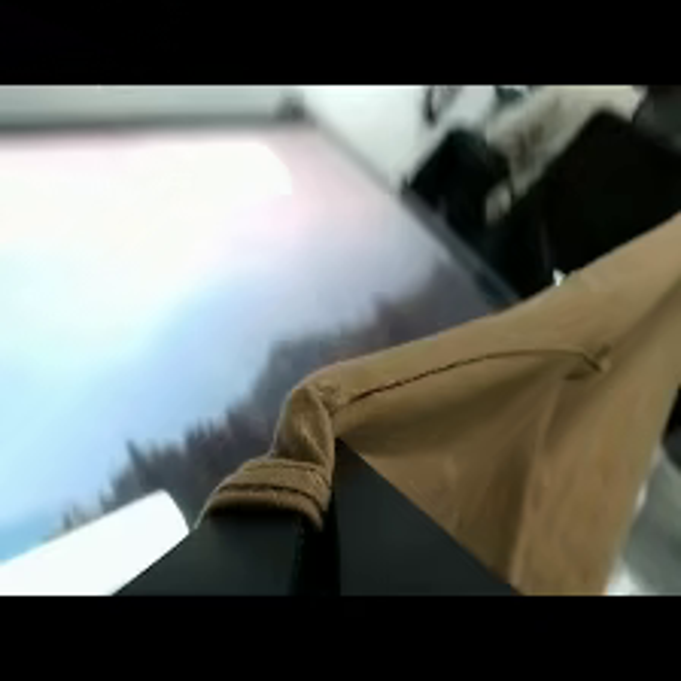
(1) depth of the spot at [244, 408]
(in centimeters) Digits only.
Solution: 84.1
(2) depth of the spot at [226, 253]
(in centimeters) Digits only.
Solution: 100.3
(3) depth of the spot at [542, 247]
(in centimeters) Digits only.
Solution: 184.7
(4) depth of the spot at [284, 381]
(in centimeters) Digits only.
Solution: 89.9
(5) depth of the spot at [329, 226]
(in centimeters) Digits only.
Solution: 117.1
(6) depth of the spot at [132, 390]
(in centimeters) Digits only.
Solution: 78.2
(7) Straight-line distance, the spot at [542, 247] to the spot at [275, 387]? (in centimeters) Digits only.
Solution: 118.6
(8) What distance separates the spot at [132, 390] from the spot at [244, 408]? (in centimeters) Digits only.
Solution: 13.1
